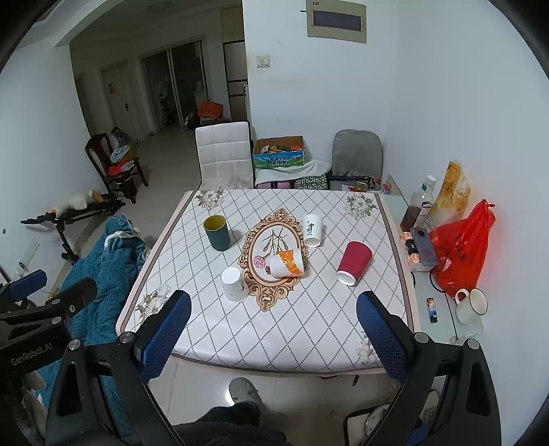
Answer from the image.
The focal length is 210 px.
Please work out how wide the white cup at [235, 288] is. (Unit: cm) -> 6.0 cm.
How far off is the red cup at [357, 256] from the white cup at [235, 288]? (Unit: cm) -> 35.8 cm.
